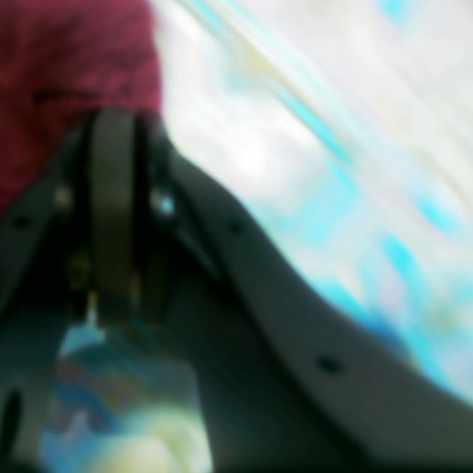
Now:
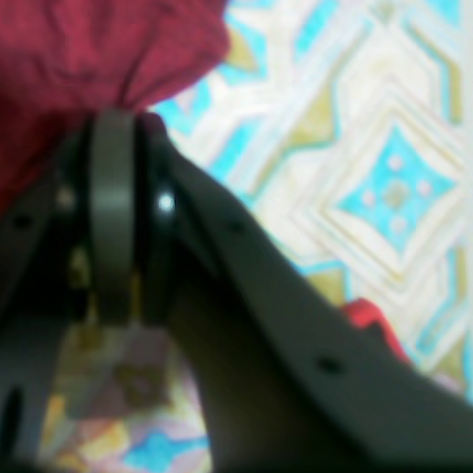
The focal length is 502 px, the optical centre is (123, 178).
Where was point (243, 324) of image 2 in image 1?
on the gripper
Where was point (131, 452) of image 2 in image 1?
out of view
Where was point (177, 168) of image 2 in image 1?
on the gripper
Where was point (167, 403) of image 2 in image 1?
out of view
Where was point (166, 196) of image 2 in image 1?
on the gripper
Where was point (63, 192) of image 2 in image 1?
on the gripper
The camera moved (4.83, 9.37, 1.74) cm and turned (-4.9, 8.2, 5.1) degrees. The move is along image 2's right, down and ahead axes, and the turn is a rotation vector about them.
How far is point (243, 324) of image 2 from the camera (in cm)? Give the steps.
Match in image 1: it moves with the camera, so can't triangulate
Estimated depth ≈ 6.7 cm
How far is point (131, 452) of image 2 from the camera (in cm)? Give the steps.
Match in image 1: out of view, so can't triangulate
Estimated depth ≈ 14.9 cm
